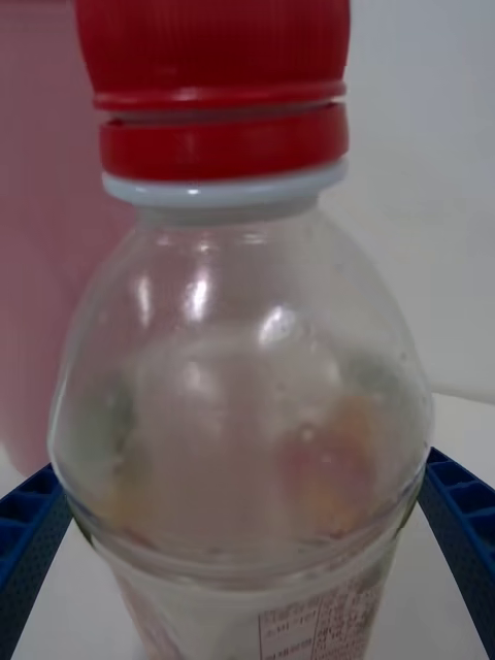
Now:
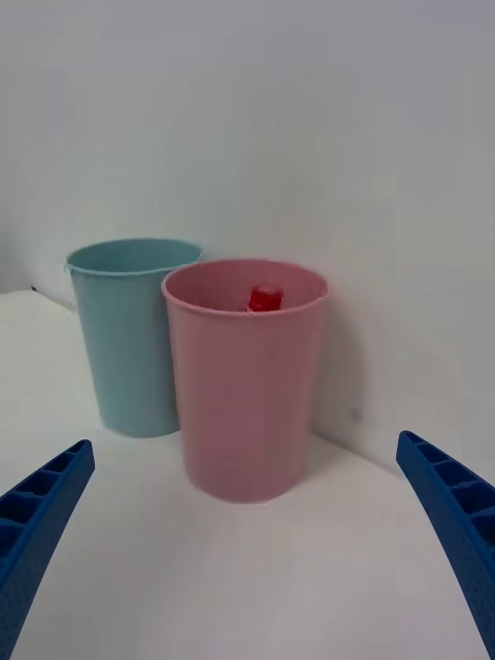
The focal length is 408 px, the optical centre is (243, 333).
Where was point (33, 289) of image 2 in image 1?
out of view
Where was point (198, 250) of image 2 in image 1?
out of view
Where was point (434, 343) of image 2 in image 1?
[404, 126]
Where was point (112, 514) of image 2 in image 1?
out of view
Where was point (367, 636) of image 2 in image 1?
out of view
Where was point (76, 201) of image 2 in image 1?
out of view
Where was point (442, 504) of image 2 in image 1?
on the gripper
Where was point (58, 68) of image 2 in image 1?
out of view
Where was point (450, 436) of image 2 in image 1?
[440, 293]
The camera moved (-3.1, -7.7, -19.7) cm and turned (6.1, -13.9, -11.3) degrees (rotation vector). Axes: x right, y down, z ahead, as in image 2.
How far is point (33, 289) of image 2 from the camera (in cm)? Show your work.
Same point in image 1: out of view, so can't triangulate
Depth by eye: about 99.6 cm
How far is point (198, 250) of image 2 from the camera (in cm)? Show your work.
Same point in image 1: out of view, so can't triangulate
Depth by eye: about 52.1 cm
